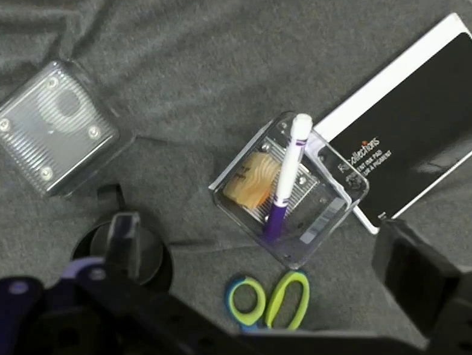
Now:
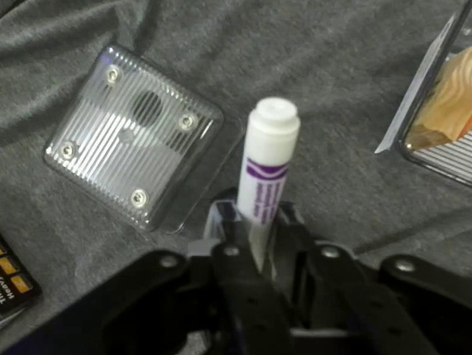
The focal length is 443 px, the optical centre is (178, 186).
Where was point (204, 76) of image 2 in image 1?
[117, 91]
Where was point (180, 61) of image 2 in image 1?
[103, 74]
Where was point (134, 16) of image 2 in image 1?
[79, 28]
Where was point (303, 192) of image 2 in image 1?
[160, 193]
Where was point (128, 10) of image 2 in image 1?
[76, 22]
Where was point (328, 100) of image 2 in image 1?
[195, 137]
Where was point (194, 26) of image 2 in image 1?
[120, 53]
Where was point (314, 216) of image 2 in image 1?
[161, 211]
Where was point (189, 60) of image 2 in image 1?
[110, 76]
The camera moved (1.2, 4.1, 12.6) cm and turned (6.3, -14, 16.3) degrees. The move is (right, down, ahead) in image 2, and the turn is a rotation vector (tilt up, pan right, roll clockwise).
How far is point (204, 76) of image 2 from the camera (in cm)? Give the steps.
Same point in image 1: (117, 91)
Lens distortion: small
Without the rotation = (117, 91) rotated by (-6.3, 14, -16.3) degrees = (208, 146)
Disparity in y = 146 - 76 = 70 px
Pixels from centre = 146 - 186 = -40 px
Depth = (focal length * move down - pixels from centre * move ahead) / disparity = (443 * 4.1 - (-40) * 12.6) / 70 = (1816.3 - (-504)) / 70 = 2320.3 / 70 = 33.1 cm
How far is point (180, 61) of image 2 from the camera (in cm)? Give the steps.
Same point in image 1: (103, 74)
Lens distortion: small
Without the rotation = (103, 74) rotated by (-6.3, 14, -16.3) degrees = (191, 135)
Disparity in y = 135 - 61 = 74 px
Pixels from centre = 135 - 186 = -51 px
Depth = (focal length * move down - pixels from centre * move ahead) / disparity = (443 * 4.1 - (-51) * 12.6) / 74 = (1816.3 - (-642.6)) / 74 = 2458.9 / 74 = 33.2 cm
